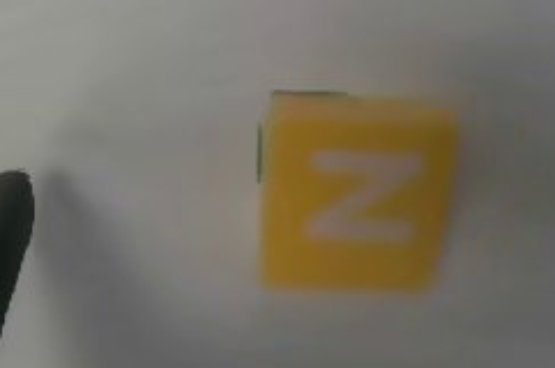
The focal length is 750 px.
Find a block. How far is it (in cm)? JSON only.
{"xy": [360, 152], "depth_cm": 11.5}
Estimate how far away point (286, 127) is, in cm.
11.4
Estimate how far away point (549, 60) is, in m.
0.127
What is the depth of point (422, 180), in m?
0.117
